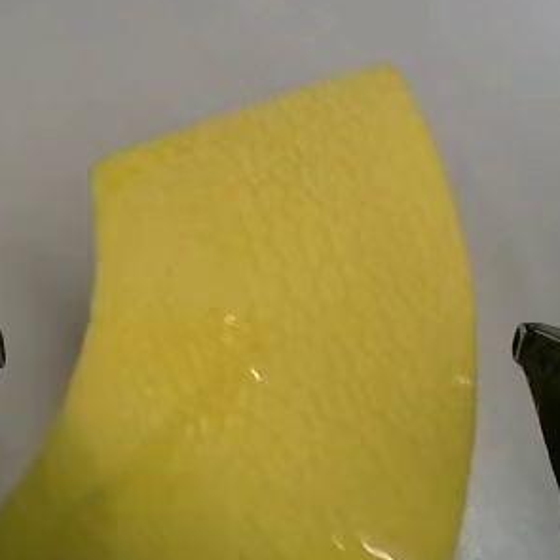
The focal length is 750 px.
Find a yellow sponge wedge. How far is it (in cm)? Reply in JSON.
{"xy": [215, 559], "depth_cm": 8.3}
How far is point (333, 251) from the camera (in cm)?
10.3
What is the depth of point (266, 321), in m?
0.098
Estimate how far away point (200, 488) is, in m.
0.089
